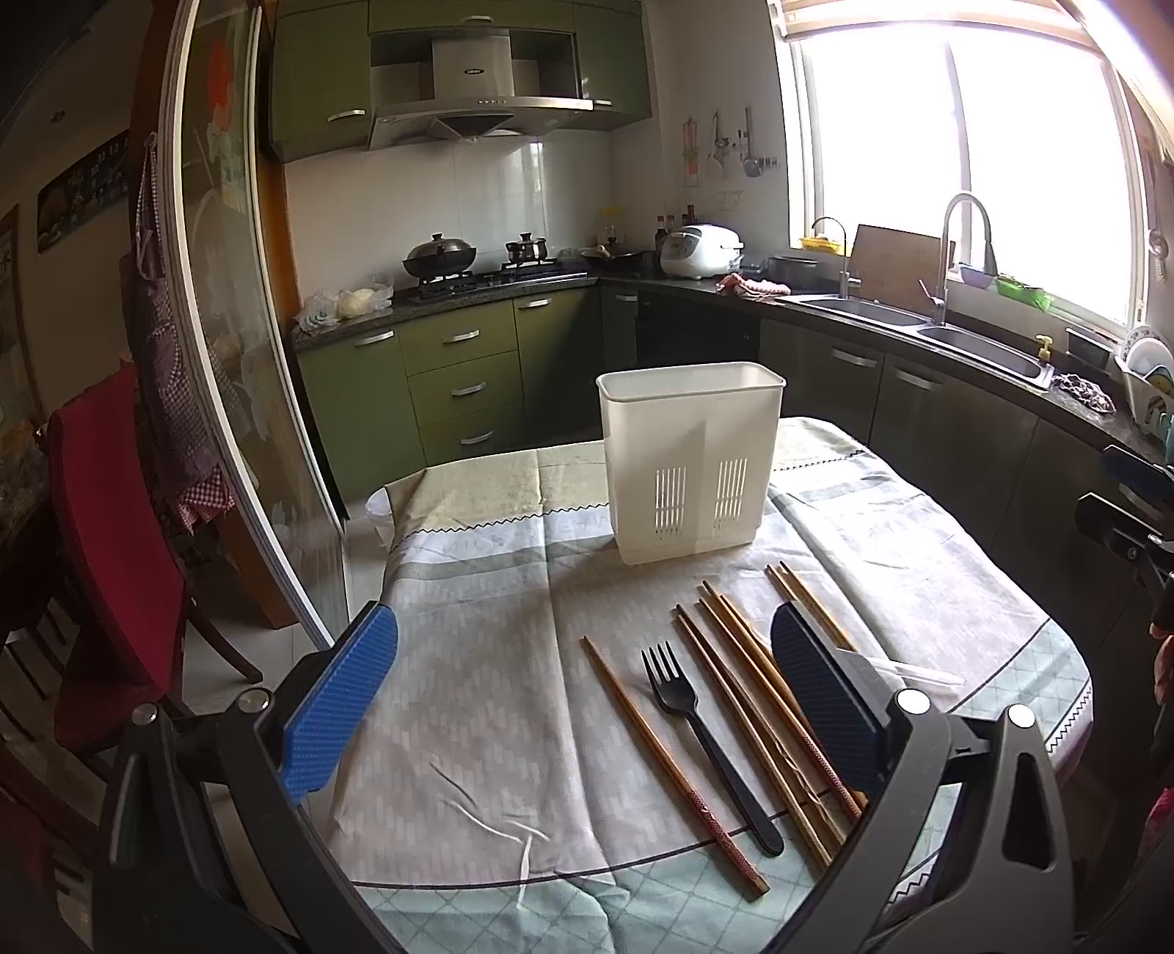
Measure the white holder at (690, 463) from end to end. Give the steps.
Physical size ≈ 16.5 cm
Endpoints: (688, 365), (708, 552)
Size in pixels = sqrt((708 - 688)^2 + (552 - 365)^2) = 188 px
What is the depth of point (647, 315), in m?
1.59
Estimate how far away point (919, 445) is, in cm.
81.9
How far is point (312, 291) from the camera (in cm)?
169.4
